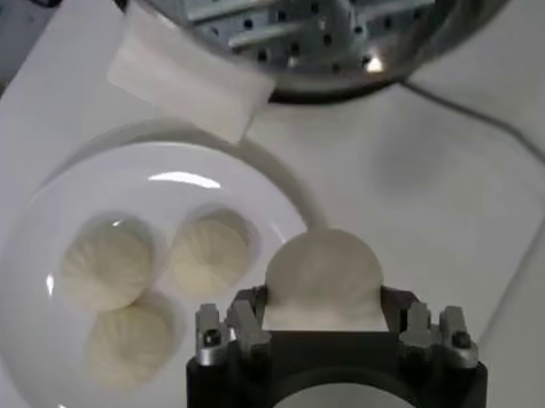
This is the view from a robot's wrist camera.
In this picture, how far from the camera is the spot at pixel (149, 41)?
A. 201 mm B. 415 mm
A.
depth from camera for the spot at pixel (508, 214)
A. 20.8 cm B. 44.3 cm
B.
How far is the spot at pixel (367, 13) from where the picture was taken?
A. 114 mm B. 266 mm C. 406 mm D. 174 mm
B.
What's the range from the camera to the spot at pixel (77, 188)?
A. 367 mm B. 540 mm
A.
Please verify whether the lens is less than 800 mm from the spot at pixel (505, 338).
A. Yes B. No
A.
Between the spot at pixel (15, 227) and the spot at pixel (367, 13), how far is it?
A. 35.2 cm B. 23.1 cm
A.
